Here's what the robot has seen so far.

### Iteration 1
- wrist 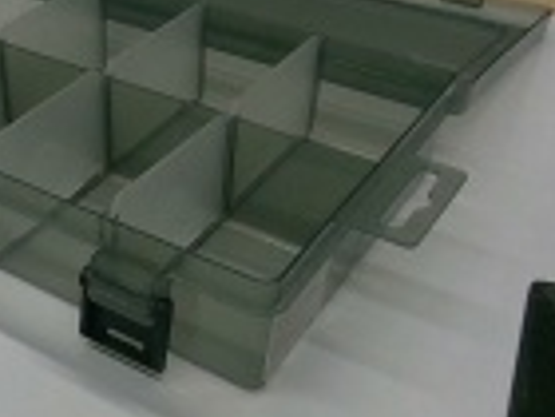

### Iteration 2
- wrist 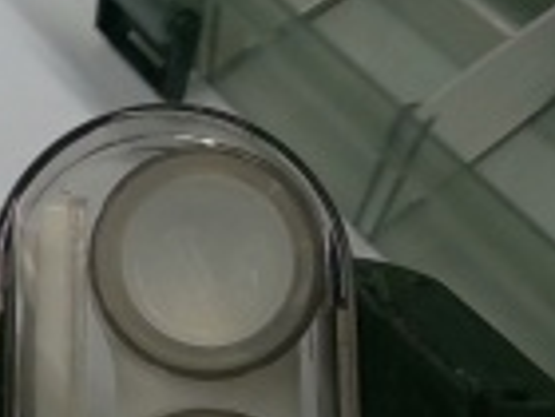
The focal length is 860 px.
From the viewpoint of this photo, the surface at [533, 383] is 0.074 m away.
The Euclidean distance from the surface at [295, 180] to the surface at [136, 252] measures 0.017 m.
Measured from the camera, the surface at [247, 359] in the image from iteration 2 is 0.081 m away.
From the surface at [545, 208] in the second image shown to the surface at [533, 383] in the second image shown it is 0.115 m.
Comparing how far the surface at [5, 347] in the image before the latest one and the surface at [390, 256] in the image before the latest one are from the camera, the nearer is the surface at [5, 347] in the image before the latest one.
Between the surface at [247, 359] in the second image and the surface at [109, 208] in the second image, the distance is 0.019 m.
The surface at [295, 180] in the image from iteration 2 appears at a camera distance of 0.085 m.
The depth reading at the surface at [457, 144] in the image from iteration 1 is 0.348 m.
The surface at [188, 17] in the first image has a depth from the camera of 0.324 m.
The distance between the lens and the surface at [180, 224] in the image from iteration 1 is 0.264 m.
